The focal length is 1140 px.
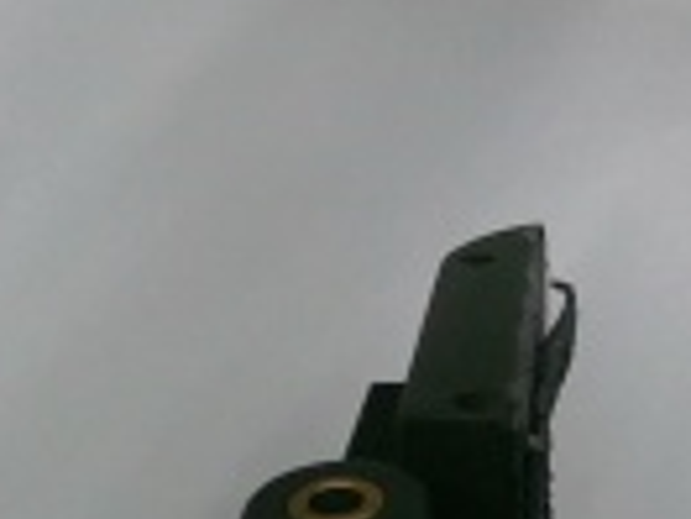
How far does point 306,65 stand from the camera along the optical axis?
0.722ft

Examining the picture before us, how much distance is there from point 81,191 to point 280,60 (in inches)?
1.70

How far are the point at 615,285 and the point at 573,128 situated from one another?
3.4cm

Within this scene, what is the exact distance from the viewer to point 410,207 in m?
0.20

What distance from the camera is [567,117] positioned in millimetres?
210

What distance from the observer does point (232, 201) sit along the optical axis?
0.21 metres

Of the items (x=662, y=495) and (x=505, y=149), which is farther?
(x=505, y=149)

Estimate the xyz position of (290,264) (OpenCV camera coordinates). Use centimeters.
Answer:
(-0.8, 0.1, 19.9)

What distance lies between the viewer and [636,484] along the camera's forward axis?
174 mm

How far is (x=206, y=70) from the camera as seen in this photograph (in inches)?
8.71

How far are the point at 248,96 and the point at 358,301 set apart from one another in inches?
1.89

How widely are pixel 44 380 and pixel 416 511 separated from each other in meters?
0.13

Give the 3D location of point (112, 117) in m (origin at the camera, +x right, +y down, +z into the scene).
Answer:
(-0.040, -0.025, 0.217)

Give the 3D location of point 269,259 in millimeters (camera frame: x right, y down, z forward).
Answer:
(-12, 0, 200)

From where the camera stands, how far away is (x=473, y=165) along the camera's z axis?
20.6cm

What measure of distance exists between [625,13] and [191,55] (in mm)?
84

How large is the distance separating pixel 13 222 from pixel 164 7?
0.05 meters

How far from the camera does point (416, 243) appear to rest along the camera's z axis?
19.9 centimetres

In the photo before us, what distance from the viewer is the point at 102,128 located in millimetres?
217
